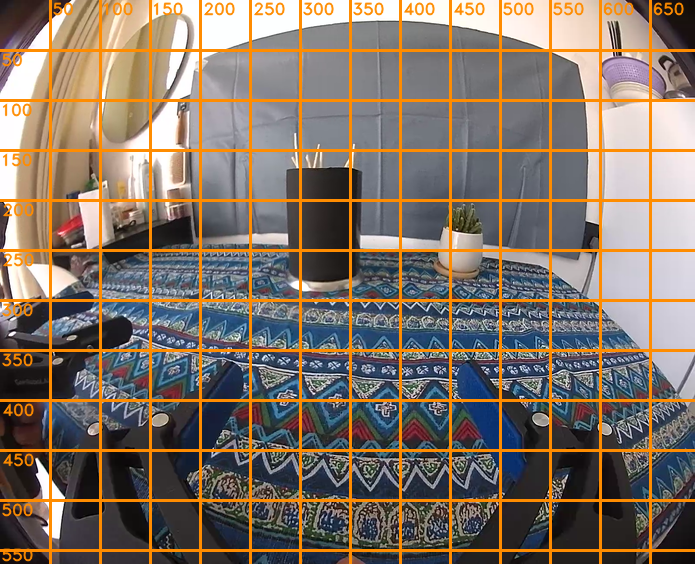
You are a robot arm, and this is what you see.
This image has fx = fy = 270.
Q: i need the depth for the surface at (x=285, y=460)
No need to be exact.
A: Approx. 13 cm
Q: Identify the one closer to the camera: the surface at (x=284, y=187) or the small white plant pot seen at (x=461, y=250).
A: The small white plant pot seen at (x=461, y=250)
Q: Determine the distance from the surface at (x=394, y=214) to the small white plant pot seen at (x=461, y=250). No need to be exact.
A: Approx. 26 cm
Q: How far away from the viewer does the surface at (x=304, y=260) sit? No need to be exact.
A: Approx. 36 cm
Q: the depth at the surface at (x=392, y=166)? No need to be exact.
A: Approx. 58 cm
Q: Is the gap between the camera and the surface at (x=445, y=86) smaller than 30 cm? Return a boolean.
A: False
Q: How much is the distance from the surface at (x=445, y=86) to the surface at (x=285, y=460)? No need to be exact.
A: Approx. 73 cm
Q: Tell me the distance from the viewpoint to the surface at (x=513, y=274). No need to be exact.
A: Approx. 44 cm
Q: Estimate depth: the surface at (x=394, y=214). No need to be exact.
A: Approx. 62 cm
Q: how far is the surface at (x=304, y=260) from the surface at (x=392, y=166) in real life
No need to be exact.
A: Approx. 37 cm
